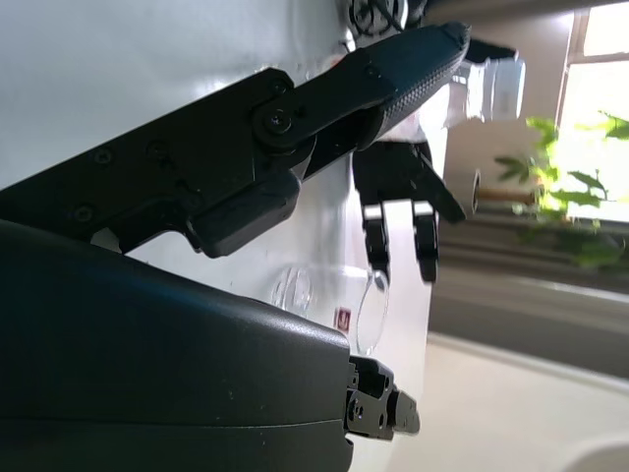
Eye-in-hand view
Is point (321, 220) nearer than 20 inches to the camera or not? Yep.
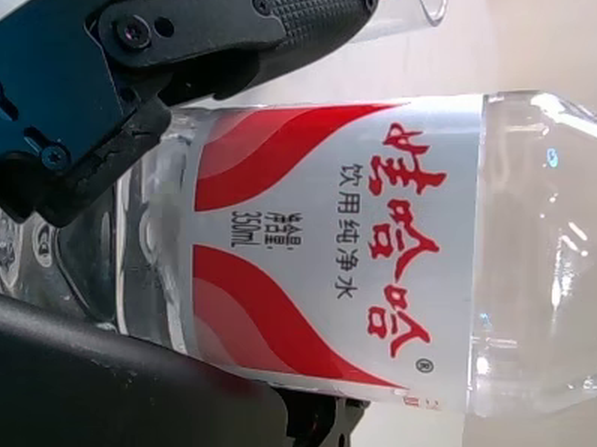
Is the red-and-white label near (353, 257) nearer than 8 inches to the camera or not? Yep.
